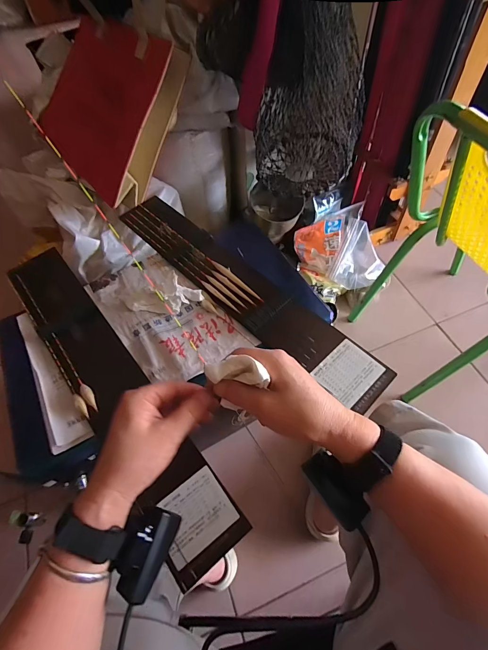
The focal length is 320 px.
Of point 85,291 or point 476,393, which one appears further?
point 476,393

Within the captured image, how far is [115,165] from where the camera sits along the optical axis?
2.447 feet

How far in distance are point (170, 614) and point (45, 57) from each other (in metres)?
1.502

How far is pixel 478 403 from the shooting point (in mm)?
863

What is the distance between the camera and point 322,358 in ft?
1.643

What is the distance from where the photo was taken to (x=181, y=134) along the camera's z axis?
0.851m

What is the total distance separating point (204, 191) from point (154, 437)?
2.820 ft

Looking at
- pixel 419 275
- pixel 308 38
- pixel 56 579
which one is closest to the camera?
pixel 56 579

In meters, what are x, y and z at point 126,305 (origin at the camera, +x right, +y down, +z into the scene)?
(-0.208, -0.035, 0.567)

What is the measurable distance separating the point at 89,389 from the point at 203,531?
25.3 centimetres

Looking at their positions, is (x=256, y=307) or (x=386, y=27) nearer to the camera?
(x=256, y=307)

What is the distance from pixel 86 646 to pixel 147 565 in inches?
2.52

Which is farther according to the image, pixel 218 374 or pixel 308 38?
pixel 308 38

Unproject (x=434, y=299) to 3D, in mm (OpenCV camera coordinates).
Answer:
(599, -79, 1008)

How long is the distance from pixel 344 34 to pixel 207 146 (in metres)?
0.409

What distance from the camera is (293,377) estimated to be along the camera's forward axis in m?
0.293

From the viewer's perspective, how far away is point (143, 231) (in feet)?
2.179

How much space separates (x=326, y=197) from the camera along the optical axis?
3.169 ft

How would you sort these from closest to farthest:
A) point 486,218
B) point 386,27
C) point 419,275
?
point 486,218 → point 386,27 → point 419,275

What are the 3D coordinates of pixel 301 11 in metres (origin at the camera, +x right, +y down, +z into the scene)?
(0.104, -0.562, 0.575)

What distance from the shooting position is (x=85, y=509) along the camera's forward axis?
260 millimetres

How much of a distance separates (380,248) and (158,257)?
32.34 inches

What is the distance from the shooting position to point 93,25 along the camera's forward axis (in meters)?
0.835
